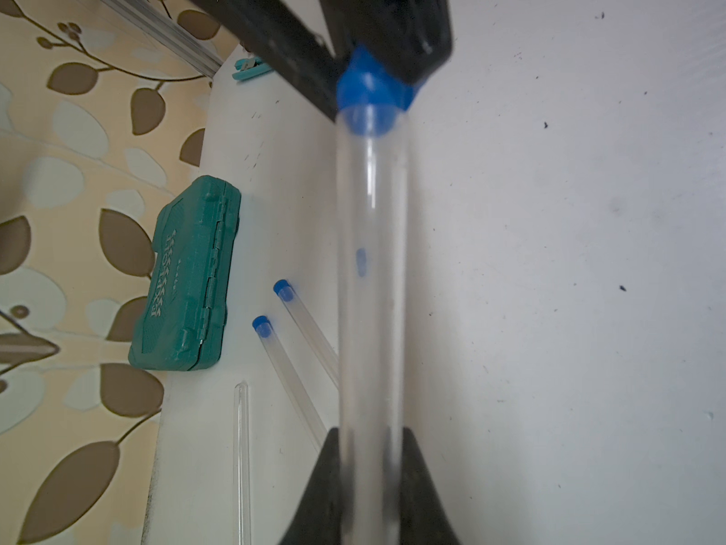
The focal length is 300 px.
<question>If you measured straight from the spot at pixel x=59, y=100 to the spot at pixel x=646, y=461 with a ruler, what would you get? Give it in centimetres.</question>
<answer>78.8</answer>
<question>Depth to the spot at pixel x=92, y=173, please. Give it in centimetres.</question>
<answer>51.0</answer>
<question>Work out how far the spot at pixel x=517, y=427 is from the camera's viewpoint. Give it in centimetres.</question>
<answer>16.3</answer>
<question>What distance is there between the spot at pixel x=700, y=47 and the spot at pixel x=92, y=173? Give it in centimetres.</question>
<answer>71.3</answer>
